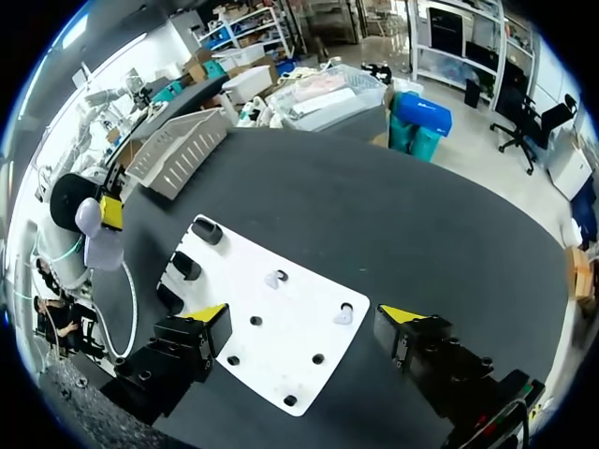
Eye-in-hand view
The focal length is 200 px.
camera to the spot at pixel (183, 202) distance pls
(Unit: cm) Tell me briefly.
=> It's about 35.2 centimetres away.
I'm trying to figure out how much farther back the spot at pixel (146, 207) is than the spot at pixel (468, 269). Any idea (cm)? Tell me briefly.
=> by 23.1 centimetres
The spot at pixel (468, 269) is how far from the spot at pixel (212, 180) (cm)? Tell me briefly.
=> 44.7 centimetres
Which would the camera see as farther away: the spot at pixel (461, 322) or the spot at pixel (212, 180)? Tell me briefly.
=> The spot at pixel (212, 180) is the more distant one.
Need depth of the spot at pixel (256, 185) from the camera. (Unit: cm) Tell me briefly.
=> I'd say 31.2 centimetres.
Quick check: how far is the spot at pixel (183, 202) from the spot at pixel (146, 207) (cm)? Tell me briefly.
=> Approximately 18.3 centimetres.
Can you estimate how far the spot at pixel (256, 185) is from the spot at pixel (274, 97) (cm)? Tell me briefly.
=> Best guess: 70.3 centimetres.
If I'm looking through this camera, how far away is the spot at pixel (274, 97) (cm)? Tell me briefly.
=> The camera is 74.4 centimetres from the spot at pixel (274, 97).
